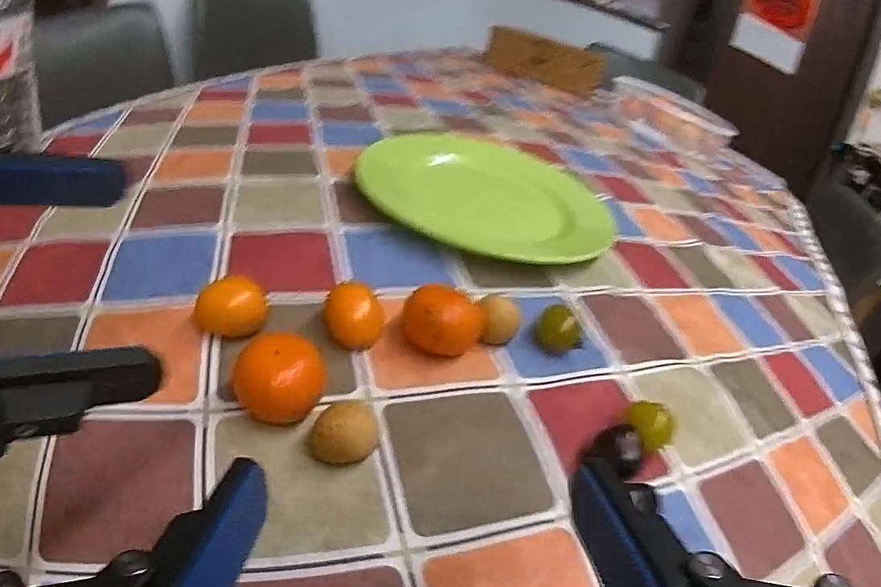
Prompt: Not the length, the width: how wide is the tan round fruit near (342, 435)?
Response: Just about 28 millimetres.

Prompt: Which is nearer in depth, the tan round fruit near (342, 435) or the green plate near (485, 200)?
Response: The tan round fruit.

